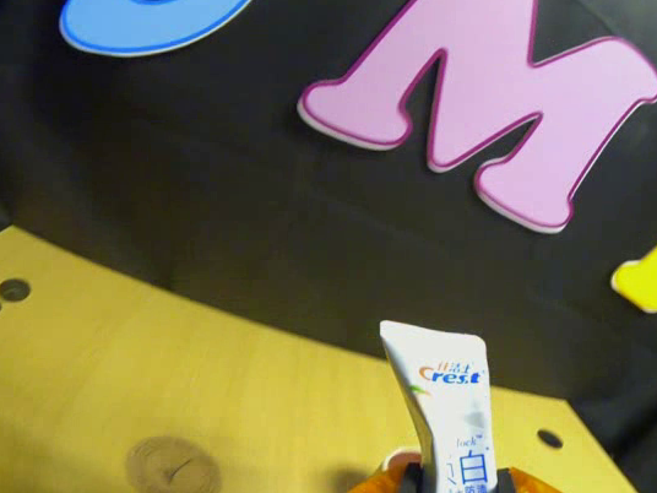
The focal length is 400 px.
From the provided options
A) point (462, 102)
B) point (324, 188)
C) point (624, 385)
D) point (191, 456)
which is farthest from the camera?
point (624, 385)

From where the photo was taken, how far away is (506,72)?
0.359 m

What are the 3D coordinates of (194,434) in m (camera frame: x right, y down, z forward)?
(-0.158, 0.207, 0.354)

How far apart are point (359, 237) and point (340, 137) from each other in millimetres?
140

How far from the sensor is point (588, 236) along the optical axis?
44.6 cm

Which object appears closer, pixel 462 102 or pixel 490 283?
pixel 462 102

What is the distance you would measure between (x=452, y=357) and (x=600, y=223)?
1.500 feet

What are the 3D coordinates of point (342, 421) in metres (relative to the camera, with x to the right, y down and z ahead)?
(0.005, 0.247, 0.454)

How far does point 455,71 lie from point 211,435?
0.497m

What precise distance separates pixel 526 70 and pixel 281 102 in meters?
0.263

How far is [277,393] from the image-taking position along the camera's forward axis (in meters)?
0.467

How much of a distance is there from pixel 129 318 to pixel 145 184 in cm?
19.2

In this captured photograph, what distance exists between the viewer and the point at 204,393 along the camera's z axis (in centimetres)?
41.9

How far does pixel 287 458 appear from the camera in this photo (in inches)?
14.43

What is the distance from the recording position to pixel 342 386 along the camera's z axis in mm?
521

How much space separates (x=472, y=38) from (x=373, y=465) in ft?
1.797

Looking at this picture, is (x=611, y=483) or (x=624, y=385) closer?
(x=611, y=483)

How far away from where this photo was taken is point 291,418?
431 mm

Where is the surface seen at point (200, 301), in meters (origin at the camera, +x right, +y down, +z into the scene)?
(-0.198, 0.084, 0.571)

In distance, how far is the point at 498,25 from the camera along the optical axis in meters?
0.331

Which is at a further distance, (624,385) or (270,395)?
(624,385)

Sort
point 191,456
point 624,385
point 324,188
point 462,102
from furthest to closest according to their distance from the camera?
point 624,385 → point 324,188 → point 462,102 → point 191,456

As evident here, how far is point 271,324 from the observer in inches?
22.89
